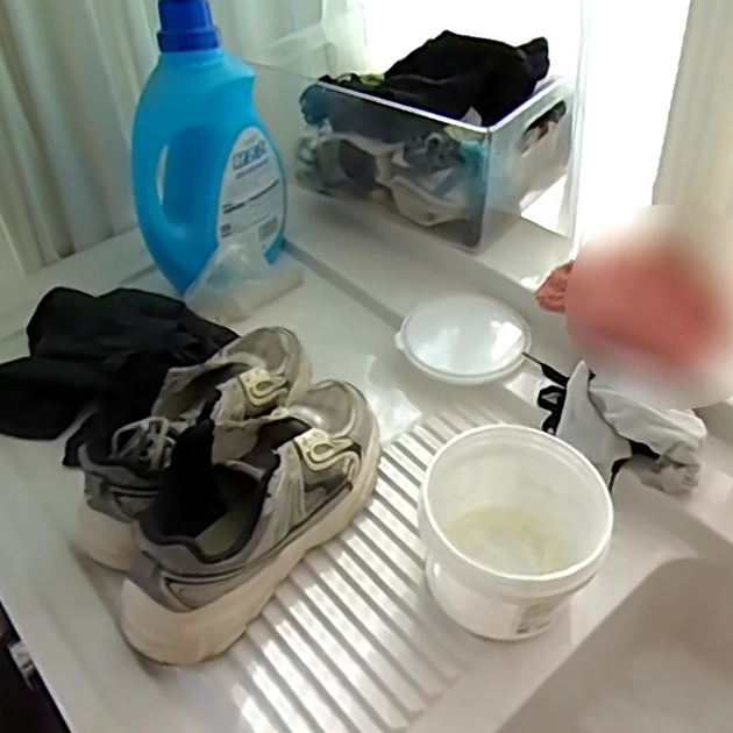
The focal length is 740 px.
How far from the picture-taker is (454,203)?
0.762 metres

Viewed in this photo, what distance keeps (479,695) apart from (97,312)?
1.607 feet

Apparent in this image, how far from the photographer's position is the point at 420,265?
816 millimetres

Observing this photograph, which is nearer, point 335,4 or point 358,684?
point 358,684

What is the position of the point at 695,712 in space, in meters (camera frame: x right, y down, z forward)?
(0.260, 0.274, 0.583)

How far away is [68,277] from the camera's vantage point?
0.924 metres

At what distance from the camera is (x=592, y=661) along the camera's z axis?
1.796 ft

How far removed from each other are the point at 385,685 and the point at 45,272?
680 mm

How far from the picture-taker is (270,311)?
2.736ft

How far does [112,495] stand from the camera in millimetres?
536

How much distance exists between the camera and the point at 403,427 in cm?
68.4

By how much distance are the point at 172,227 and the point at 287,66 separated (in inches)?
11.73

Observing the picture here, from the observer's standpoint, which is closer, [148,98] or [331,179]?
[148,98]

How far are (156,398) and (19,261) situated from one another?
1.409 ft

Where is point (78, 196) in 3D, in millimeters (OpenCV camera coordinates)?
(-346, -205, 885)

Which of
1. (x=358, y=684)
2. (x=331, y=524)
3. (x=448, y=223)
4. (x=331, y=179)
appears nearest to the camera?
(x=358, y=684)

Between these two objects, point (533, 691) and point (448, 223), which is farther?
point (448, 223)

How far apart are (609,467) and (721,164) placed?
266 millimetres

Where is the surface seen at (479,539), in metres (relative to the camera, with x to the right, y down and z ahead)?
(0.088, 0.133, 0.569)

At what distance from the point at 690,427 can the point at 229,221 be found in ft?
1.652

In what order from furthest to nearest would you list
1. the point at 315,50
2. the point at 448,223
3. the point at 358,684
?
1. the point at 315,50
2. the point at 448,223
3. the point at 358,684

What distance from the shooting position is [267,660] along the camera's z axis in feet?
1.715

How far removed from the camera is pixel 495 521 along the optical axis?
57.9 centimetres
